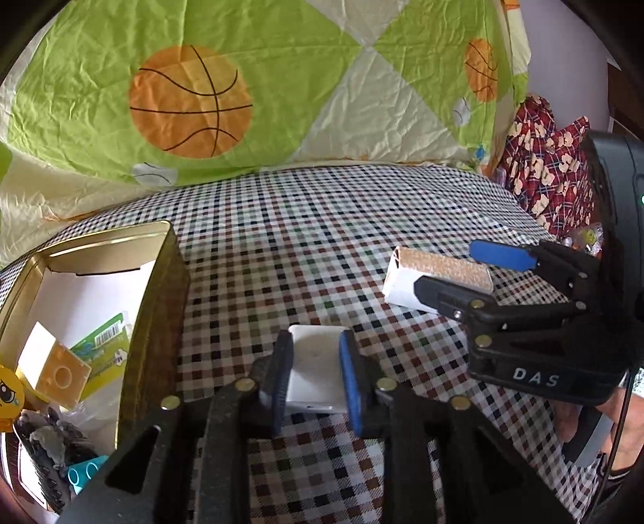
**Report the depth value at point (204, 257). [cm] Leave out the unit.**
20.6

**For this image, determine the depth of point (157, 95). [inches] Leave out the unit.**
7.1

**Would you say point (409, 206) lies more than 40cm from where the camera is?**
no

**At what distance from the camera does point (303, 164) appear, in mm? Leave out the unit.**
343

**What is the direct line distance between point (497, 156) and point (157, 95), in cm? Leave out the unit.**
78.5

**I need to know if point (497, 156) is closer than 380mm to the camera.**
no

